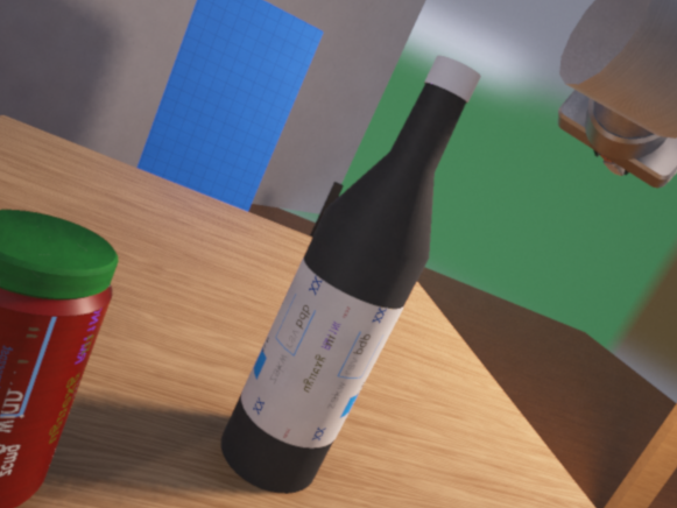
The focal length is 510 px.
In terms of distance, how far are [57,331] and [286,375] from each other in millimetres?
145

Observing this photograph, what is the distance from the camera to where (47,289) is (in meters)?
0.214

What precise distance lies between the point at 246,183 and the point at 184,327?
1.176m

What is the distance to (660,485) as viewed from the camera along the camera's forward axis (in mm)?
1892

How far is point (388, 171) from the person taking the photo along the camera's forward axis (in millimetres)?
313

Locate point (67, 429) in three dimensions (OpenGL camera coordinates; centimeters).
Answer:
(-16.9, -10.9, -32.3)

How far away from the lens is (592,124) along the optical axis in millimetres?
420

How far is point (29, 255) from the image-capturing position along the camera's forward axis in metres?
0.214

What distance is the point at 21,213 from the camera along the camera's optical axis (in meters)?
0.247

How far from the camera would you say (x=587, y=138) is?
0.455 meters

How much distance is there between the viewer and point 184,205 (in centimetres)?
86.9

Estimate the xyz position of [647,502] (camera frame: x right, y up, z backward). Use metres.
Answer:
(1.165, -0.937, -1.912)

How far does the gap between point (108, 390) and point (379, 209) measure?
0.236 metres

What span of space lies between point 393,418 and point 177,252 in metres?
0.348

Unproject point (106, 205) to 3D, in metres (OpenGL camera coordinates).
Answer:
(-0.319, 0.067, -0.710)

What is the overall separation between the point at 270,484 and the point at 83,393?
144 millimetres

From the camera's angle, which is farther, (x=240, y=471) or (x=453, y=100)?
(x=240, y=471)

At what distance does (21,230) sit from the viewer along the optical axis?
23.2cm

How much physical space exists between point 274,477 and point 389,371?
28.7cm
